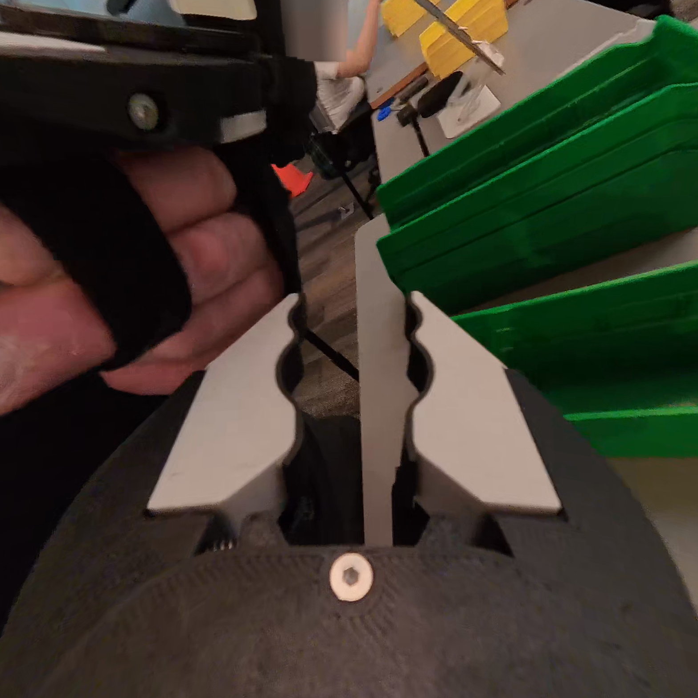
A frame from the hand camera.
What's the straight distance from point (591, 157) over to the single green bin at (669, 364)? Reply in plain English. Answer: Roughly 179 mm in a straight line.
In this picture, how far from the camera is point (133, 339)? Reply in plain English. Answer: Maybe 86 mm.
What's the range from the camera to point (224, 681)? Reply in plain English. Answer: Close to 43 mm.
